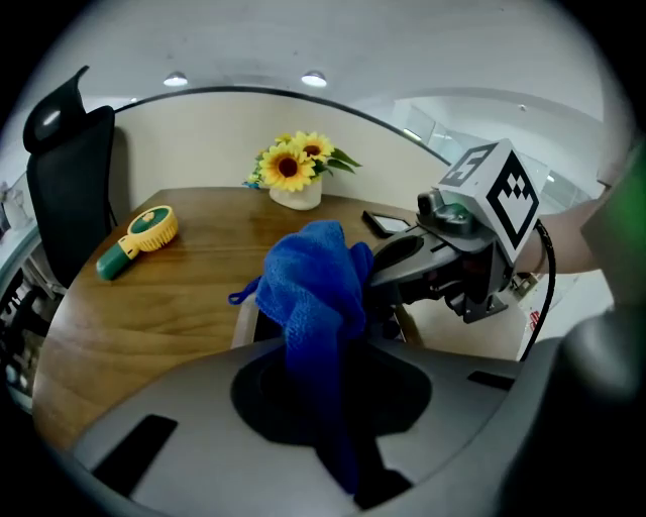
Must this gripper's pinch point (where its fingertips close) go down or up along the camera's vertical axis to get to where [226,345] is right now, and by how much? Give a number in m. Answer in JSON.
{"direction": "down", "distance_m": 0.029}

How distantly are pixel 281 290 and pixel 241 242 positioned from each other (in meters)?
0.177

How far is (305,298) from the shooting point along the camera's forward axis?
0.264 feet

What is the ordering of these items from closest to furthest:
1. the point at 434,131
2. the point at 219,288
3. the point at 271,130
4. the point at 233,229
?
the point at 219,288, the point at 233,229, the point at 271,130, the point at 434,131

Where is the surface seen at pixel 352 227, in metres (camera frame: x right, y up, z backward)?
(0.062, 0.065, -0.341)

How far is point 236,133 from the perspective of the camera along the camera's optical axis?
296 millimetres

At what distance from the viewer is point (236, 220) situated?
0.259m

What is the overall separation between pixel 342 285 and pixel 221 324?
0.127m

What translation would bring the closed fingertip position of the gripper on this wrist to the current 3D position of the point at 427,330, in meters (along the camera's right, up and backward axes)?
(0.127, -0.047, -0.058)

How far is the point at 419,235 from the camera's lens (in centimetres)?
13.8

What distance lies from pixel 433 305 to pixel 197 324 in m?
0.311

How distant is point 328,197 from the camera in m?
0.468

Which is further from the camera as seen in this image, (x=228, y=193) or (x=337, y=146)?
(x=337, y=146)

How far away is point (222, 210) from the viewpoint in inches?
10.79

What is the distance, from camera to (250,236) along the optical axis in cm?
23.4

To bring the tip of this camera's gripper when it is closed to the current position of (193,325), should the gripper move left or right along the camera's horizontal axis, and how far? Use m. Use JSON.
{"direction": "left", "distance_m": 0.138}

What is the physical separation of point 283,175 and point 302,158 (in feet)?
0.174

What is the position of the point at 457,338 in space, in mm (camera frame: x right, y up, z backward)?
(193, -122, -164)

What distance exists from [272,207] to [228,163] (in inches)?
8.02

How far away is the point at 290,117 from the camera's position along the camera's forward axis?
0.311m

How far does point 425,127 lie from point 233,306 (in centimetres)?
465.3

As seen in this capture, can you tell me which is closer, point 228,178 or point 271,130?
point 271,130

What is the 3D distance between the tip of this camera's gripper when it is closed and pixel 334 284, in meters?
0.041

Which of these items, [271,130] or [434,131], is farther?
[434,131]

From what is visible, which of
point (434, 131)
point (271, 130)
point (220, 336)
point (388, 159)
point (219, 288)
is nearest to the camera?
point (220, 336)

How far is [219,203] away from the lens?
295mm

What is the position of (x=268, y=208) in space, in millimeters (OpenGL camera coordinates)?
(-127, 106, -320)
